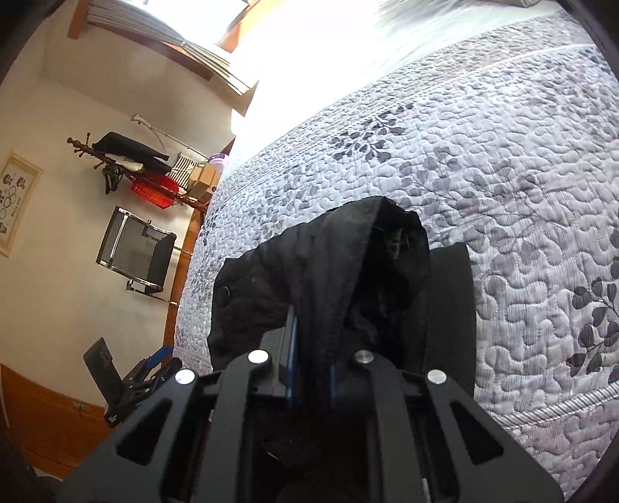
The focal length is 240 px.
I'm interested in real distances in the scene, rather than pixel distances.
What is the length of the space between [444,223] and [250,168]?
2.000 ft

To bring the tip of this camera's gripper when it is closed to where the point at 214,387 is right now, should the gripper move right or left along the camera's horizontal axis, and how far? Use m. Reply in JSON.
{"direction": "left", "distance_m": 0.034}

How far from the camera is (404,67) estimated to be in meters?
0.369

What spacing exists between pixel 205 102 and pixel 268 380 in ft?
8.095

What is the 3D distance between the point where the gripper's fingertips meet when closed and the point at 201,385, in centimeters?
7.5

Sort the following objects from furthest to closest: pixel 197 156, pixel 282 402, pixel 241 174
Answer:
1. pixel 197 156
2. pixel 241 174
3. pixel 282 402

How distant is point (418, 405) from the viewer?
0.195ft

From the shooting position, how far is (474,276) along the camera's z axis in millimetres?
183

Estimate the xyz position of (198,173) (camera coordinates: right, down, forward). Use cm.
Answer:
(-116.5, -83.3, 214.0)

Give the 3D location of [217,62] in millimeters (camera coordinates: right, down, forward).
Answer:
(-725, -1468, 1261)

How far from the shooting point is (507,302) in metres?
0.152

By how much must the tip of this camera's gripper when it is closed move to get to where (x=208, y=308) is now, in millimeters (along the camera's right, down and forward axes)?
(-246, 90, 385)

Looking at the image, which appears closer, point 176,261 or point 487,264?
point 487,264

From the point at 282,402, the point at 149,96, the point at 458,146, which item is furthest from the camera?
the point at 149,96

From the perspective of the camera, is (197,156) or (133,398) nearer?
(133,398)

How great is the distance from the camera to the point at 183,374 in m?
0.065

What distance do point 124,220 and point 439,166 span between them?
5.803 ft

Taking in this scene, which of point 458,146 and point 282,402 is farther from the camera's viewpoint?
point 458,146

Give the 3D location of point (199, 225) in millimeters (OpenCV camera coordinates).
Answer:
(-1173, -299, 2256)

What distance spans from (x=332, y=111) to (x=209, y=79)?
184.7cm

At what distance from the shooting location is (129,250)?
134.7 cm

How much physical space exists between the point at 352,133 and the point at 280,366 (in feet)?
1.426

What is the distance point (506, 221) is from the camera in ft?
0.561

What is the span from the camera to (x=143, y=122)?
1.696 meters

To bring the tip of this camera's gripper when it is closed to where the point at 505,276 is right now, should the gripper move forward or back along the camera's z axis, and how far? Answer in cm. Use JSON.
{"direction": "forward", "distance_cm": 3.0}

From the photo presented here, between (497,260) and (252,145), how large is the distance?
0.824 metres

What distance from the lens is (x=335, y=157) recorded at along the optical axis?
41.1cm
